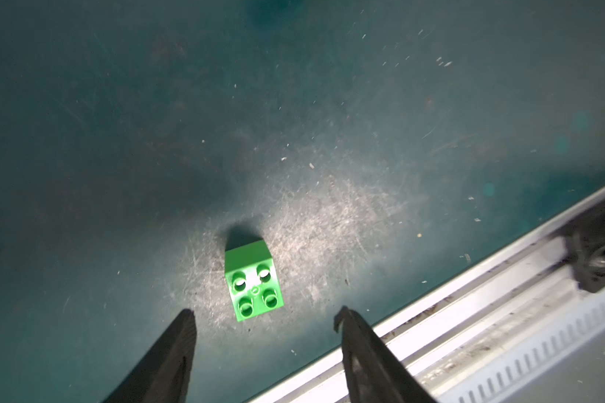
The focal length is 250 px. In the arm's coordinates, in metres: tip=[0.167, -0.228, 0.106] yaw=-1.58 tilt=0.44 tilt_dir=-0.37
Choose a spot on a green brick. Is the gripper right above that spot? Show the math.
Green brick: pixel (252, 285)
Spot straight below the gripper: (252, 269)
Error right in the image ≈ 0.000 m
Error up in the image ≈ -0.010 m
Image right, in the arm's axes = (cos(yaw), sin(yaw)) = (cos(-1.58), sin(-1.58)) = (-0.009, -1.000)
Image up, in the arm's axes = (-sin(yaw), cos(yaw)) = (1.000, -0.009)
Move = error right · image right + error up · image up = 0.000 · (-0.009, -1.000) + (-0.010) · (1.000, -0.009) = (-0.010, 0.000) m
Target = tip + move = (0.167, -0.228) + (-0.010, 0.000) = (0.157, -0.228) m
Distance to move = √((-0.010)² + 0.000²) = 0.010 m
Lined up (within 0.02 m)? 0.010 < 0.02, so yes
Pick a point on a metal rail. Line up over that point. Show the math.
Metal rail: pixel (490, 316)
Spot straight below the gripper: (252, 269)
Error right in the image ≈ 0.225 m
Error up in the image ≈ -0.071 m
Image right, in the arm's axes = (cos(yaw), sin(yaw)) = (cos(-1.58), sin(-1.58)) = (-0.009, -1.000)
Image up, in the arm's axes = (-sin(yaw), cos(yaw)) = (1.000, -0.009)
Move = error right · image right + error up · image up = 0.225 · (-0.009, -1.000) + (-0.071) · (1.000, -0.009) = (-0.073, -0.224) m
Target = tip + move = (0.167, -0.228) + (-0.073, -0.224) = (0.094, -0.452) m
Distance to move = √((-0.073)² + (-0.224)²) = 0.236 m
Already lined up (within 0.02 m)? 0.236 ≥ 0.02, so no
